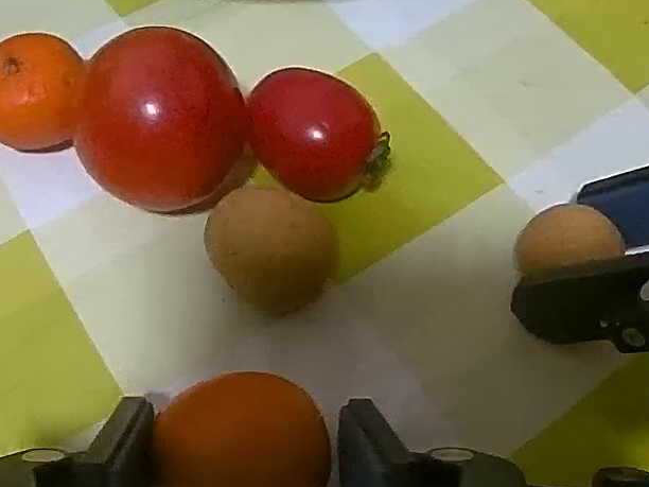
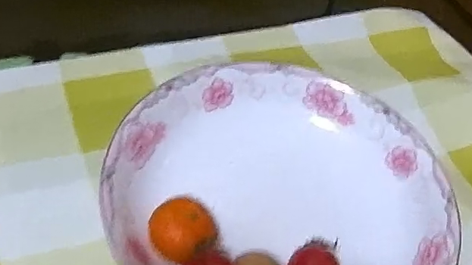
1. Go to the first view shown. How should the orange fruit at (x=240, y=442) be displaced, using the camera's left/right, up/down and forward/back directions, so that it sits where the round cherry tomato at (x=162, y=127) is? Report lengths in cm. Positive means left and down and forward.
(1.8, -6.0, 4.0)
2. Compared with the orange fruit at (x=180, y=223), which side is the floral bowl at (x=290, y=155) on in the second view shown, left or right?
right
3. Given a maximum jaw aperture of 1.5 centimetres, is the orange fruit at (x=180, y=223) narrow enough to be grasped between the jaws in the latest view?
no
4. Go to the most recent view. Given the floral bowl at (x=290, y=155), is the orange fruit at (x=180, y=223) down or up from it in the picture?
down
